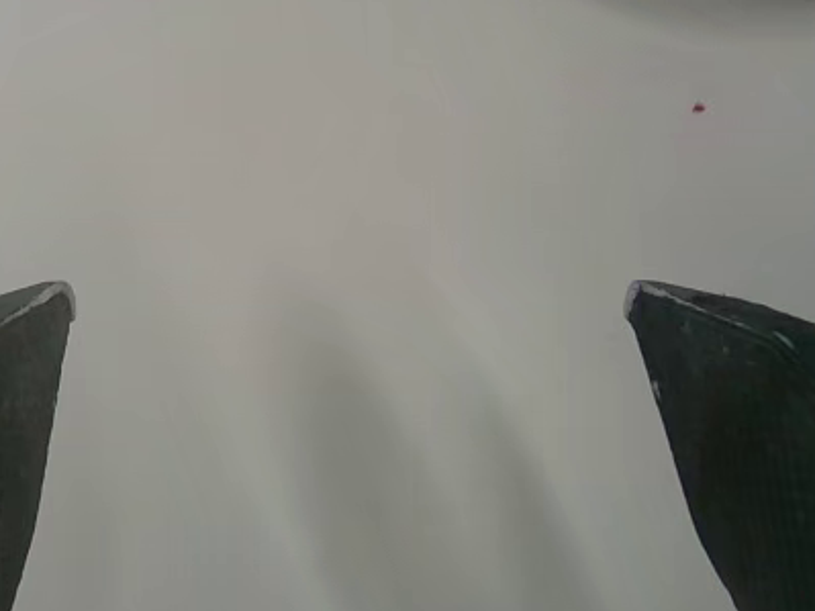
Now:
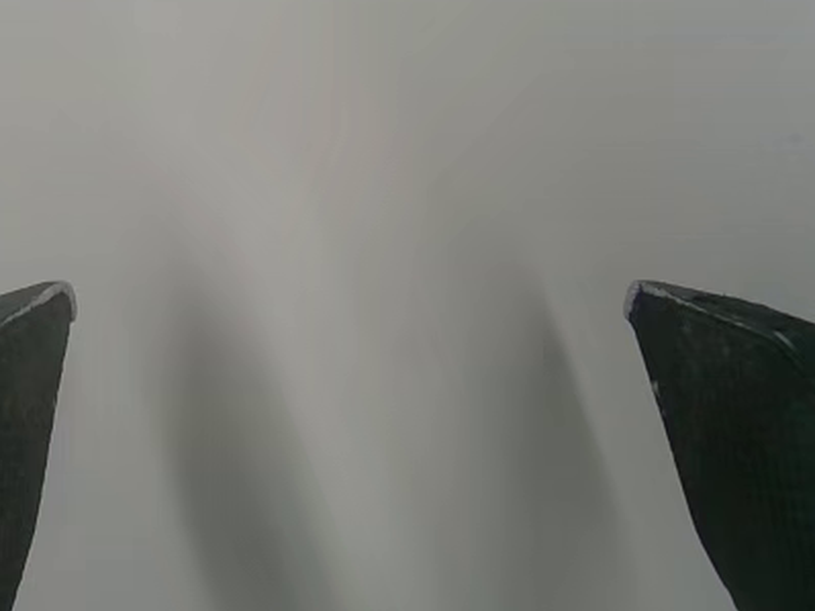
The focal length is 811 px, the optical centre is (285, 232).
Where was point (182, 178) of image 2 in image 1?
[136, 419]
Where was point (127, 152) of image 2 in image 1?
[89, 400]
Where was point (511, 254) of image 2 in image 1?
[410, 458]
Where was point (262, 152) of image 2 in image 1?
[198, 389]
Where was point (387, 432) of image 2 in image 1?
out of view
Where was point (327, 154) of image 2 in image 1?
[251, 385]
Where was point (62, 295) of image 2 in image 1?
on the gripper
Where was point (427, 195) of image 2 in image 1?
[336, 412]
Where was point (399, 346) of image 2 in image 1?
[326, 551]
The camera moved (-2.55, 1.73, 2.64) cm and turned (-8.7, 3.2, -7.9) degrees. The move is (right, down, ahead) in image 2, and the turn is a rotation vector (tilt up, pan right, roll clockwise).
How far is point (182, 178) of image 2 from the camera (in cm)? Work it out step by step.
In image 1: (136, 419)
Lens distortion: small
With the camera's turn undone = (136, 419) rotated by (8.7, -3.2, 7.9) degrees = (77, 270)
Parallax in x = 77 - 182 = -105 px
Pixels from centre = 77 - 285 = -208 px
Depth = (focal length * move right - pixels from centre * move ahead) / parallax = (811 * (-2.55) - (-208) * 2.64) / (-105) = (-2068.05 - (-549.12)) / (-105) = -1518.93 / (-105) = 14.5 cm
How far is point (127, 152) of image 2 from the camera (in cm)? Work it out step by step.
In image 1: (89, 400)
Lens distortion: small
With the camera's turn undone = (89, 400) rotated by (8.7, -3.2, 7.9) degrees = (31, 245)
Parallax in x = 31 - 127 = -96 px
Pixels from centre = 31 - 285 = -254 px
Depth = (focal length * move right - pixels from centre * move ahead) / parallax = (811 * (-2.55) - (-254) * 2.64) / (-96) = (-2068.05 - (-670.56)) / (-96) = -1397.49 / (-96) = 14.6 cm
